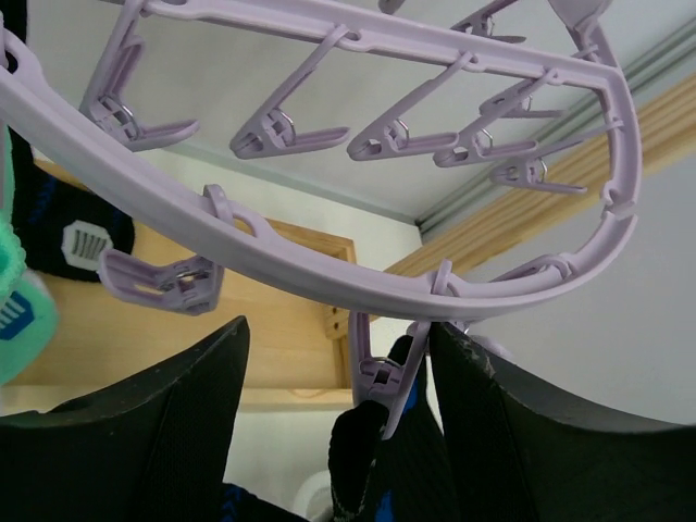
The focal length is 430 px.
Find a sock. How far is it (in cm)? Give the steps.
Position in the image: (27, 314)
Opposite edges: (28, 271), (28, 363)
Size in pixels = 363 − 271 = 92 px
Physical size ≈ 8.1 cm
Distance = focal length × physical size ÷ size in pixels = 430 × 8.1 ÷ 92 = 37.9 cm
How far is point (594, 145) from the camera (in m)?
0.336
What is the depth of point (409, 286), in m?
0.112
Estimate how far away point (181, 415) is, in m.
0.085
